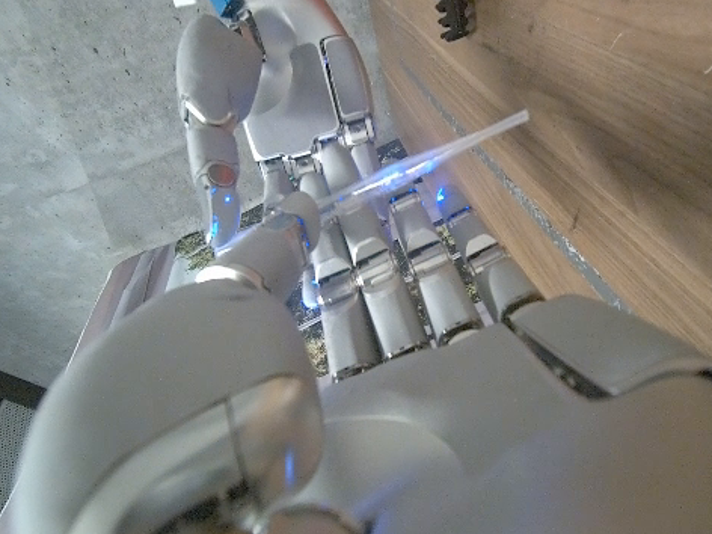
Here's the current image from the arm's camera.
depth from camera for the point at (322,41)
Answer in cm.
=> 22.8
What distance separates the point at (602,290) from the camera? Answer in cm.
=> 26.0
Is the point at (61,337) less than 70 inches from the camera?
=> yes
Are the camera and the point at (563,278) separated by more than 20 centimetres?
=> yes
